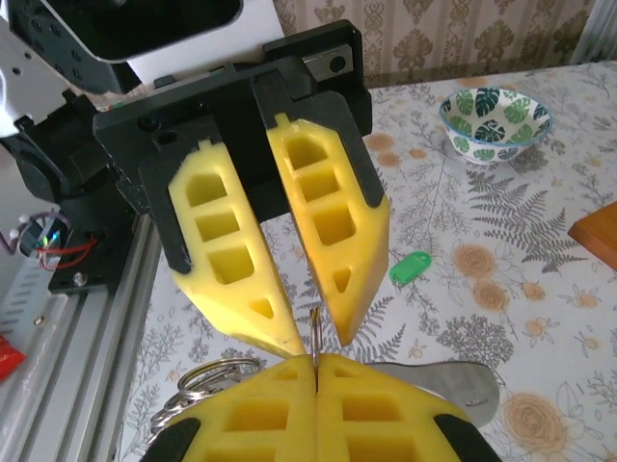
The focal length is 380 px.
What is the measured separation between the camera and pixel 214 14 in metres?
0.107

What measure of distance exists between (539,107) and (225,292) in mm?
478

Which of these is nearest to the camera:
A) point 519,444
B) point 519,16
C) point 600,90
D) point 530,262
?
point 519,444

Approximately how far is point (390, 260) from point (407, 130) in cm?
23.0

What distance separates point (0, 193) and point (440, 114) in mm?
582

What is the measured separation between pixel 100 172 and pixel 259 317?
1.151 ft

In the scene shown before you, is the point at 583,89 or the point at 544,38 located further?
the point at 544,38

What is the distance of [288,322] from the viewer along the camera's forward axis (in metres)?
0.096

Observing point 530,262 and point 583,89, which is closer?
point 530,262

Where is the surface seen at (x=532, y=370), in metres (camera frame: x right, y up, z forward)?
(0.175, -0.110, 0.294)

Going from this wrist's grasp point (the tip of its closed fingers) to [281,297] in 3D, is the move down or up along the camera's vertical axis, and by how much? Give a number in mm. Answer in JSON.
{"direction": "up", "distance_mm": 18}

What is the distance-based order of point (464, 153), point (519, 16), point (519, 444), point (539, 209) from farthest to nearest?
point (519, 16) → point (464, 153) → point (539, 209) → point (519, 444)

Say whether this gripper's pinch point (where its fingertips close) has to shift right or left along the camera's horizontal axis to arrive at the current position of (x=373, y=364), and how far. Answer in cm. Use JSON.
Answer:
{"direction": "right", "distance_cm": 4.9}

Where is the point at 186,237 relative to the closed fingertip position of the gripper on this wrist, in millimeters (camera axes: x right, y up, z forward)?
(-35, 34, 10)

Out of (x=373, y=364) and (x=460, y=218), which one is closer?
(x=373, y=364)

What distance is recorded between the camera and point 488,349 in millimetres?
308

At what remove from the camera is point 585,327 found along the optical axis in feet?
1.026

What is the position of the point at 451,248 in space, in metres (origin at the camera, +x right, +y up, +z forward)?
(0.142, -0.018, 0.379)

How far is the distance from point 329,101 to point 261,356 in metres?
0.256

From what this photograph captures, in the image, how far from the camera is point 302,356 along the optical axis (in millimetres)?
87

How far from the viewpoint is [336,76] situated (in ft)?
0.475

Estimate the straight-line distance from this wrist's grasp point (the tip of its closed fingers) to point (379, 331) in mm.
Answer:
247

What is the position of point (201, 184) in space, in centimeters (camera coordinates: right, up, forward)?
(-3.3, 1.4, 11.2)

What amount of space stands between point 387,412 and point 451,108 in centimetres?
47.4

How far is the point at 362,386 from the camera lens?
2.87 inches

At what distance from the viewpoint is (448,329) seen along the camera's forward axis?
323 millimetres

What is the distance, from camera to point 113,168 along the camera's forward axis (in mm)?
383
